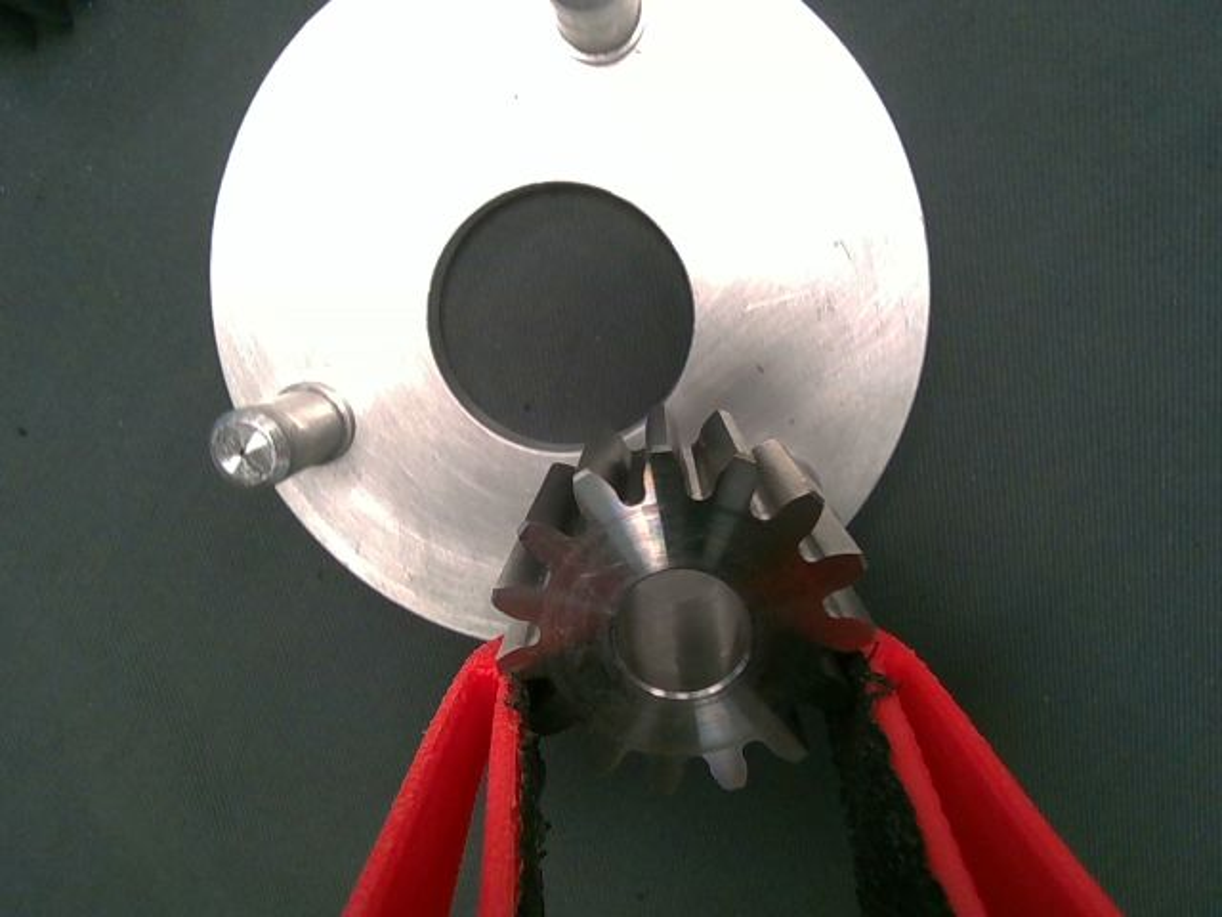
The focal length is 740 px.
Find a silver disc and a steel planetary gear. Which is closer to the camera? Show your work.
Silver disc: pixel (401, 113), depth ~ 12.9 cm
Steel planetary gear: pixel (676, 581), depth ~ 7.9 cm
Comparison: 7.9 < 12.9
Answer: steel planetary gear
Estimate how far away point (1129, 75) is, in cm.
12.7
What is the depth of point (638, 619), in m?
0.08
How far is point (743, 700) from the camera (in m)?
0.08
